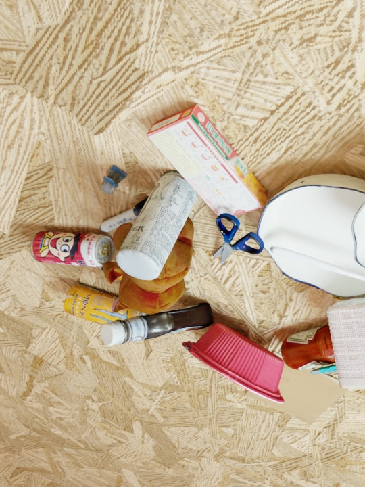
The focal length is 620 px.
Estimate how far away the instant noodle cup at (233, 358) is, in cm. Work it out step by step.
Edges: (183, 342), (283, 401)
Physical size ≈ 19.5 cm
Size in pixels = √((283 − 183)² + (401 − 342)²) = 116 px
Distance = focal length × physical size / size in pixels = 620 × 19.5 / 116 = 104.2 cm
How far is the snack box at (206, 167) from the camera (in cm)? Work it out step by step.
Edges: (167, 117), (247, 213)
Physical size ≈ 15.6 cm
Size in pixels = √((247 − 167)² + (213 − 117)²) = 125 px
Distance = focal length × physical size / size in pixels = 620 × 15.6 / 125 = 77.4 cm
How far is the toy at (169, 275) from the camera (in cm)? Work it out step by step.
Edges: (132, 222), (132, 310)
Physical size ≈ 13.0 cm
Size in pixels = 310 − 222 = 88 px
Distance = focal length × physical size / size in pixels = 620 × 13.0 / 88 = 91.6 cm
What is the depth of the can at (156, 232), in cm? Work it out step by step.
Edges: (182, 176), (132, 277)
Physical size ≈ 14.5 cm
Size in pixels = √((182 − 132)² + (277 − 176)²) = 113 px
Distance = focal length × physical size / size in pixels = 620 × 14.5 / 113 = 79.6 cm
